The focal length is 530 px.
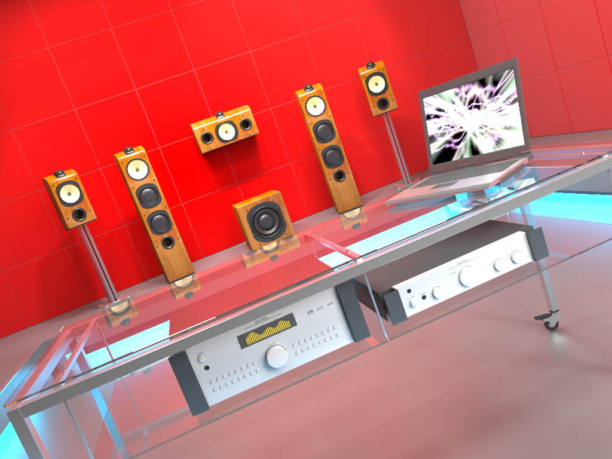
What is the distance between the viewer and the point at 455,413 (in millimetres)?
1666

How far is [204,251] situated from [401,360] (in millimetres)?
2767

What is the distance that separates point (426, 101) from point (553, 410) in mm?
1006

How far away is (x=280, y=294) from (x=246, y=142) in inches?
140

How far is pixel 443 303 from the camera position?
1.29m

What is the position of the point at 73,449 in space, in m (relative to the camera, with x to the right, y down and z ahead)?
(-1.05, 0.99, 2.39)

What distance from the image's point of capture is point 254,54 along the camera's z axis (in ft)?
14.8

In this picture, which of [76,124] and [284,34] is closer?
[76,124]

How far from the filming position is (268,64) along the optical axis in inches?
178

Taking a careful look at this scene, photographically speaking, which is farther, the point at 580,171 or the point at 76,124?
the point at 76,124

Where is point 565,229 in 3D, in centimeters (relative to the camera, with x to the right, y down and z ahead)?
(73, 0, 149)

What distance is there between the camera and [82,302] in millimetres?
4381

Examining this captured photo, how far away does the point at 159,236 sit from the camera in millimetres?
3930

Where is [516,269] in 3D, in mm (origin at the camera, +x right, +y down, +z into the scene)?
(531, 102, 1337)

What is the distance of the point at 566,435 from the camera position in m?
1.41

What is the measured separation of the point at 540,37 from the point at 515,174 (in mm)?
3256

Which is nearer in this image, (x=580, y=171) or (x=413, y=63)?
(x=580, y=171)

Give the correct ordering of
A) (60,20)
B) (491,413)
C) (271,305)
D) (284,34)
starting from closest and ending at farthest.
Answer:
(271,305) → (491,413) → (60,20) → (284,34)

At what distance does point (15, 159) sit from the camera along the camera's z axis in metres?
4.16

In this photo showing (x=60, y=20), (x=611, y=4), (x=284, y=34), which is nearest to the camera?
(x=611, y=4)

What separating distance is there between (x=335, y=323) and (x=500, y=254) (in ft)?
1.45

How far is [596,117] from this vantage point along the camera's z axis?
3862 millimetres

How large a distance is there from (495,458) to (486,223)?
0.63 metres
